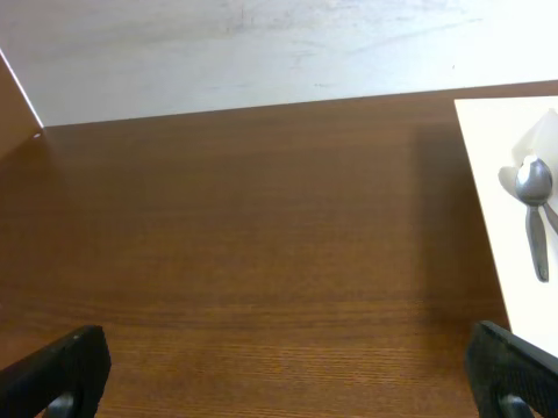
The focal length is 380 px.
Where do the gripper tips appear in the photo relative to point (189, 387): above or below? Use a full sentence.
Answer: The gripper tips appear above point (189, 387) in the photo.
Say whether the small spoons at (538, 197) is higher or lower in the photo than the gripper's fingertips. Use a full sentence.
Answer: The small spoons at (538, 197) is higher in the photo.
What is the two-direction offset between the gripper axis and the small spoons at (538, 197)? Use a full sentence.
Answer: The alignment correction needed for the small spoons at (538, 197) in the gripper frame is 226 millimeters to the right and 67 millimeters down.
